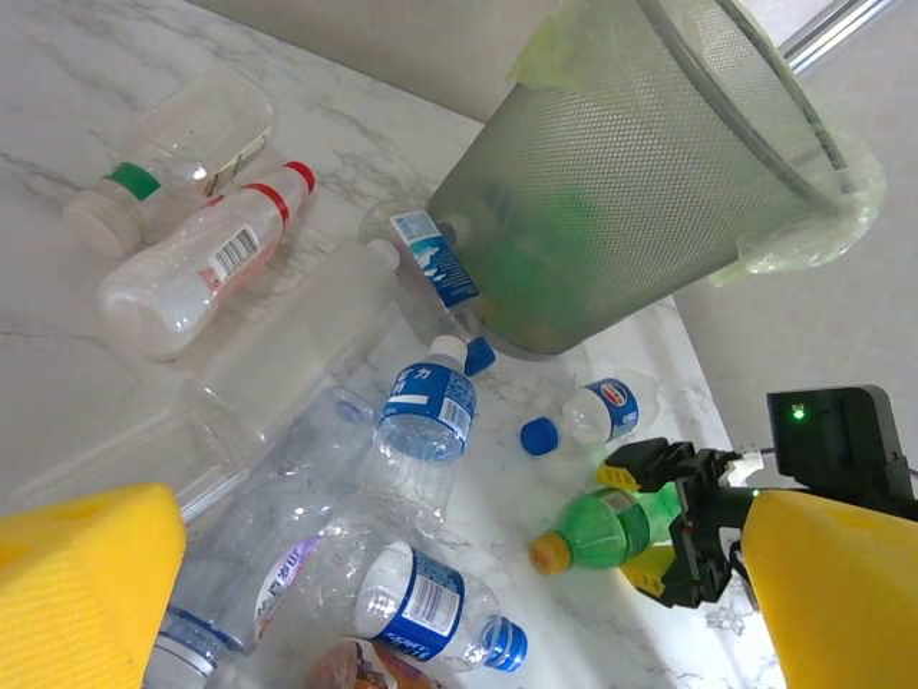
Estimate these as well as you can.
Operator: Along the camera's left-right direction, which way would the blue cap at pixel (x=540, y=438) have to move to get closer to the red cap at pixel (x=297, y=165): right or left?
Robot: Left
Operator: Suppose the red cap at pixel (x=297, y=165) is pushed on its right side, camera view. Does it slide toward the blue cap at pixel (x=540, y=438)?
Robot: No
